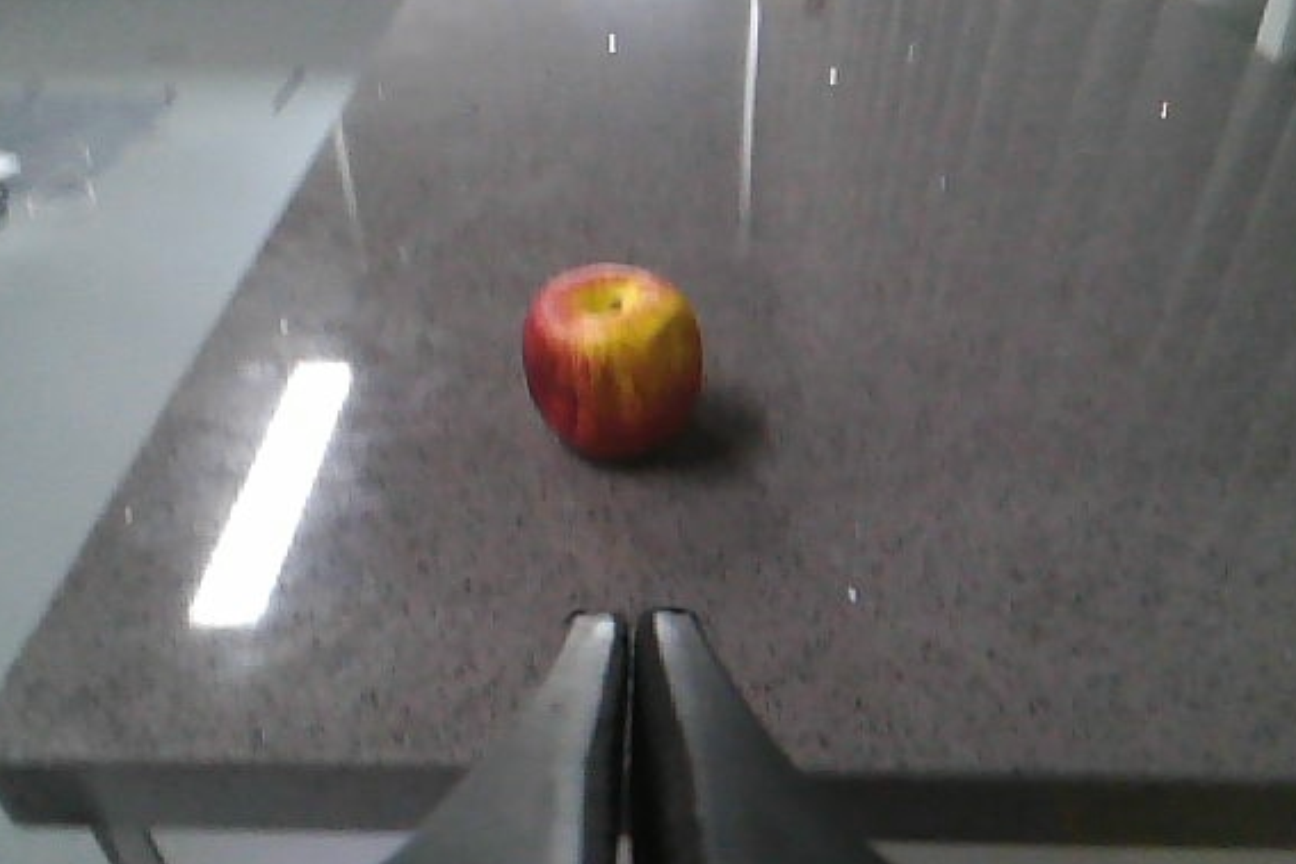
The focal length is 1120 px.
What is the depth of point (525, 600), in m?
0.40
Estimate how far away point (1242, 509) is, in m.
0.43
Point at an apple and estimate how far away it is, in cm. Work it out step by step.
Position in the image: (612, 331)
Opposite edges: (612, 265), (612, 459)
Size in the image = 459 − 265 = 194 px
Physical size ≈ 7.9 cm
Depth = focal length × physical size / size in the image = 1120 × 7.9 / 194 = 45.6 cm
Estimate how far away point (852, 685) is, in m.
0.36
